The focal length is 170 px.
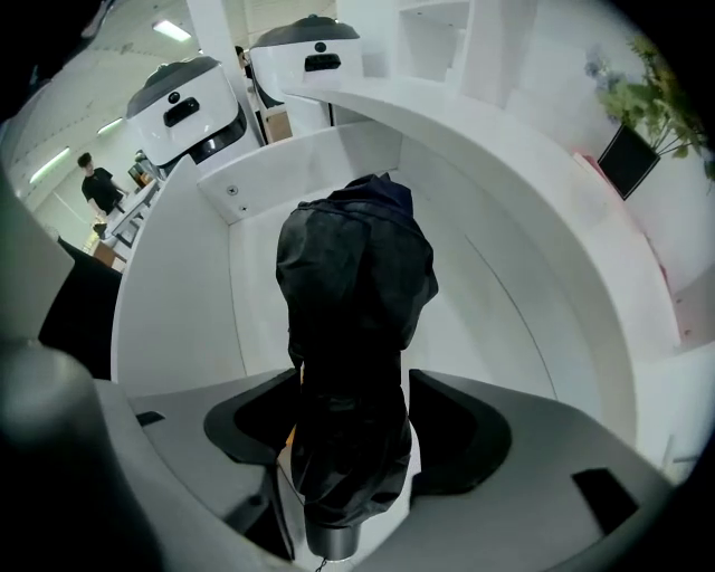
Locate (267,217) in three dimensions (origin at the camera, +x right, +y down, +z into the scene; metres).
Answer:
(-0.132, -0.102, 0.223)

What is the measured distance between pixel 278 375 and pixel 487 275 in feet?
0.767

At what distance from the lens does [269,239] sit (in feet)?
0.686

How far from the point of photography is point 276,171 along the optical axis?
19.0 cm

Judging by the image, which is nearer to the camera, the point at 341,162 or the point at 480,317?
the point at 480,317

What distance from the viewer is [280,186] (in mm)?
208

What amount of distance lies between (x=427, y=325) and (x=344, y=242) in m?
0.138

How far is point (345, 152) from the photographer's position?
199 mm

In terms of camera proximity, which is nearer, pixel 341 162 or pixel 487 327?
pixel 487 327

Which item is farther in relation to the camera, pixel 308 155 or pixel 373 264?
pixel 308 155

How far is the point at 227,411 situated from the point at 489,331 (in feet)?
0.744

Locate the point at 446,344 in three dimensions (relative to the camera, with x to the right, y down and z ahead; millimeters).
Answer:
(93, 61, 159)

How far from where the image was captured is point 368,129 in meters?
0.181

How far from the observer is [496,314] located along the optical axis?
161mm

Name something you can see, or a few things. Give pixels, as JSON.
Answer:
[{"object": "folded black umbrella", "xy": [355, 285]}, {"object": "open white drawer", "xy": [180, 318]}]

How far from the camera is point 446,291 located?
177 mm

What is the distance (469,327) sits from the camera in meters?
0.161

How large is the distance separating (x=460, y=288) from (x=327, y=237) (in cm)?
16.8
